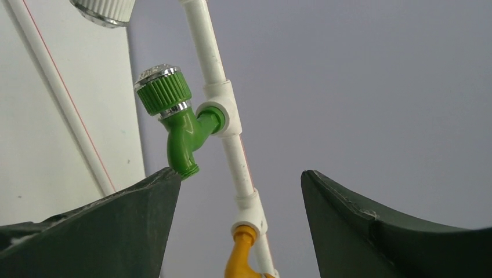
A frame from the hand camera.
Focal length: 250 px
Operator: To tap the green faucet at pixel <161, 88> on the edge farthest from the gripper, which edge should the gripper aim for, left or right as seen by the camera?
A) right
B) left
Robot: B
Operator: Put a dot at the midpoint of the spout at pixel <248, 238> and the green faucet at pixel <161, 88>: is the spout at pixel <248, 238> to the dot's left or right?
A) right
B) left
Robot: A
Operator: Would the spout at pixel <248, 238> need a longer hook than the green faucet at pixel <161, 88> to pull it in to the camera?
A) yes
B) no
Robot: A
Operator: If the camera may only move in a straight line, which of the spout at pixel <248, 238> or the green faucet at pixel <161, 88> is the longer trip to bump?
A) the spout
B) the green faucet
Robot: A
